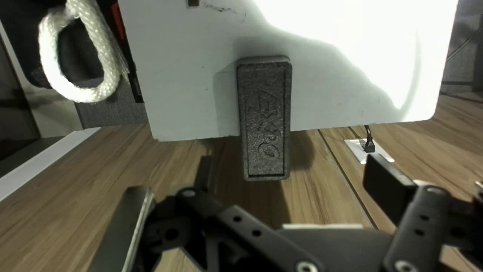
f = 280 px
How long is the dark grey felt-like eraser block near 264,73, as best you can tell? About 12.1 cm.
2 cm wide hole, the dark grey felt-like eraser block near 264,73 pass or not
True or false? False.
